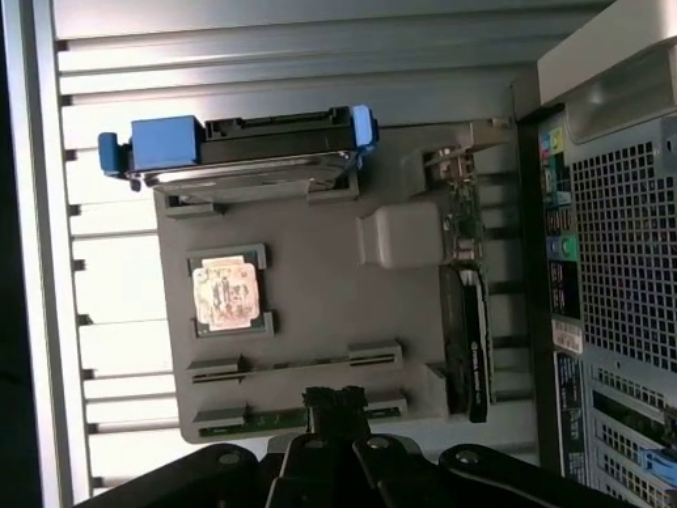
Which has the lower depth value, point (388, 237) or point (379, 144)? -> Point (388, 237).
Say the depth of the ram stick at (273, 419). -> 353 millimetres.
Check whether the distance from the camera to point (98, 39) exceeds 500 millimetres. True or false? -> False.
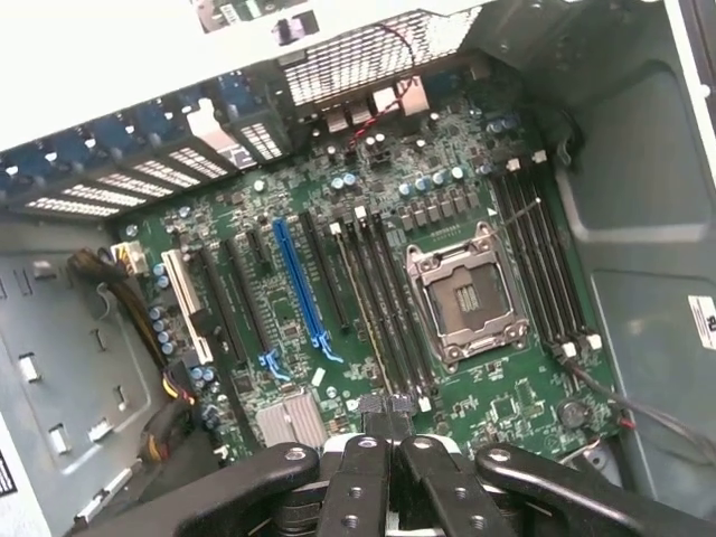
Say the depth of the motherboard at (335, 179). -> 321 millimetres.
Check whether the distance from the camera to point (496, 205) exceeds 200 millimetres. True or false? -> True.
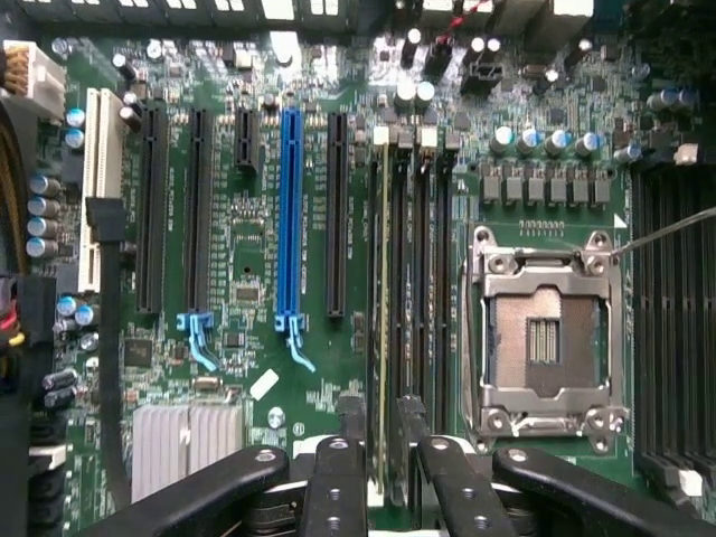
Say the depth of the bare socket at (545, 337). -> 201 millimetres.
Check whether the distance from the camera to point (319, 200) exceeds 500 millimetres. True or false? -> False.
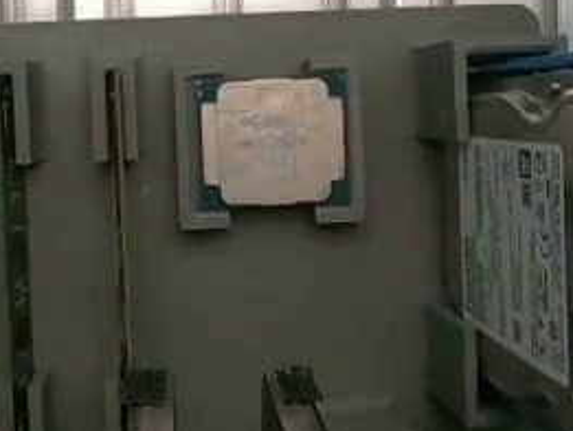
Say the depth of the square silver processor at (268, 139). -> 298 millimetres.
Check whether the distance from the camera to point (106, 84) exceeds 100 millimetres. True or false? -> True.
